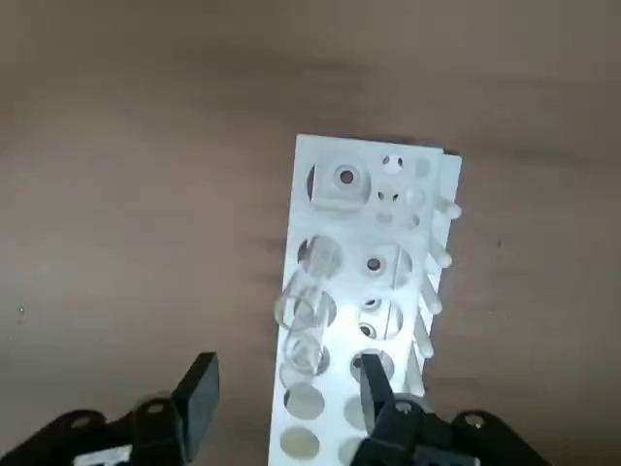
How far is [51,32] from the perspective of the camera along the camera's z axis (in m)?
0.275

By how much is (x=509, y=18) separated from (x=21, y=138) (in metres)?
0.366

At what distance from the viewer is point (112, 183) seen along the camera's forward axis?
0.294 metres

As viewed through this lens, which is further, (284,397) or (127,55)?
(127,55)

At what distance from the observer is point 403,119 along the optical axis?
257 mm

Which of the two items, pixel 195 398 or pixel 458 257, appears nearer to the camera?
pixel 195 398

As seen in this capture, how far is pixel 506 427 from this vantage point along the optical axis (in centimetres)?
9.3

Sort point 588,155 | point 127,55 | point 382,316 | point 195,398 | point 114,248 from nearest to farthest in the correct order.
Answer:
point 195,398, point 382,316, point 588,155, point 127,55, point 114,248

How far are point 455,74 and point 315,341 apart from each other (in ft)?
0.634

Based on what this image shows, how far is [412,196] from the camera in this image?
0.575 feet

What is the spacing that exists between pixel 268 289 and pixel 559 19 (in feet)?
0.874

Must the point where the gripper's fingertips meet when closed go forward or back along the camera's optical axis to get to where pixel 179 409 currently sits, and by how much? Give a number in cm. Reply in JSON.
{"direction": "back", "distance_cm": 4.6}

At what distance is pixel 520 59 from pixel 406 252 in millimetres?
162

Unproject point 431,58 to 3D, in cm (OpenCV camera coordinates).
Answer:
(7.9, -11.6, 24.7)

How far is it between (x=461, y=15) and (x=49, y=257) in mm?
364

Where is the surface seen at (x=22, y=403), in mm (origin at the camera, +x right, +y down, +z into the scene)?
(-272, 159, 352)

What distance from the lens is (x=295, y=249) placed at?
18.7 cm

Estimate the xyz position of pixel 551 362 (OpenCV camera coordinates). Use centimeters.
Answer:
(18.0, 9.6, 28.0)

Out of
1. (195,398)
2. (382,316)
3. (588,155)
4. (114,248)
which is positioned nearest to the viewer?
(195,398)

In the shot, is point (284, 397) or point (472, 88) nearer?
point (284, 397)

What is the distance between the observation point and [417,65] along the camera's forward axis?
0.249 metres

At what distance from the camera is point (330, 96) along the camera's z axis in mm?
260

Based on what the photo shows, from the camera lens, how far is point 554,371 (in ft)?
0.922

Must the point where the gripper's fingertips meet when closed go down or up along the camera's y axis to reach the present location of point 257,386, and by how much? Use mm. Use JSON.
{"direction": "down", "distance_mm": 74}

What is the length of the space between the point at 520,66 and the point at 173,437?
276 mm

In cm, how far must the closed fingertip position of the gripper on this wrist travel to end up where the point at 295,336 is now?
4.2

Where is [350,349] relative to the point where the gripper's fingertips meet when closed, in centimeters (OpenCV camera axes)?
(2.9, 0.5, 3.9)
